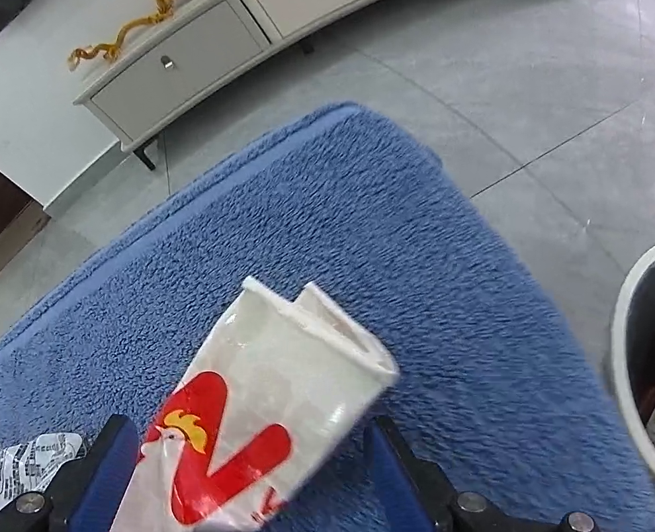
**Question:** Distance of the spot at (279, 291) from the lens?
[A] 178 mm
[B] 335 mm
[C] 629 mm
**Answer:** A

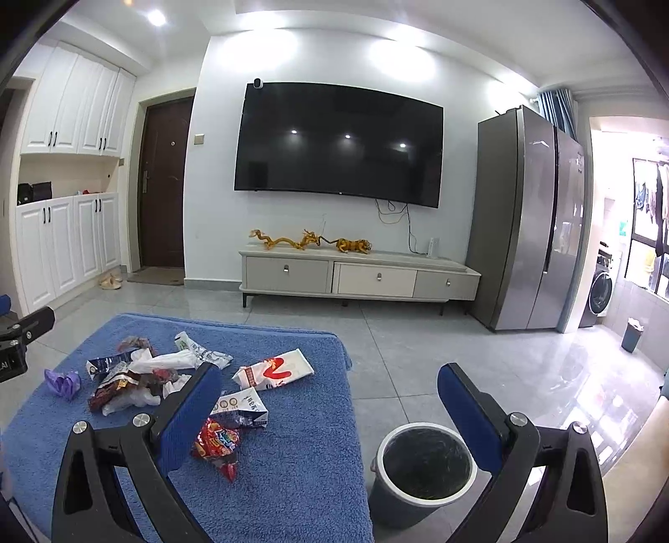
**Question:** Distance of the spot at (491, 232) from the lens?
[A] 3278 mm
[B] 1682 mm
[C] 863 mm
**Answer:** B

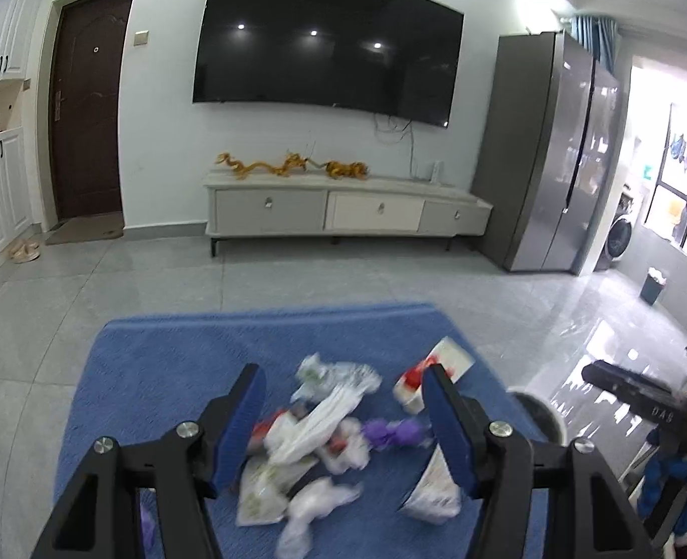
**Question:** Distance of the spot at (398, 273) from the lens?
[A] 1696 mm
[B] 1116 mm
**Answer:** A

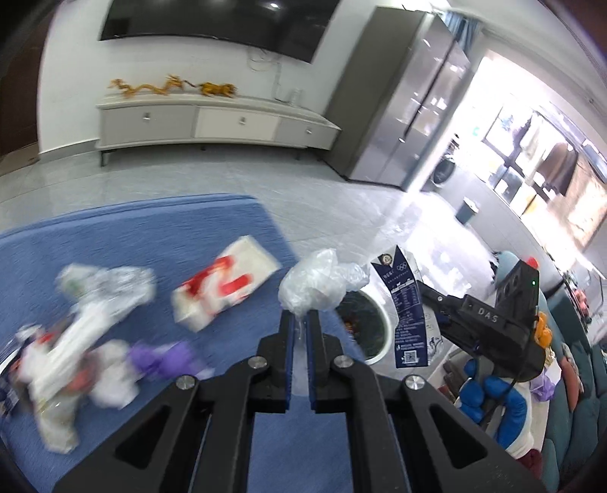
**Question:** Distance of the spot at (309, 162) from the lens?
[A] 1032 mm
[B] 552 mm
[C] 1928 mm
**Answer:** C

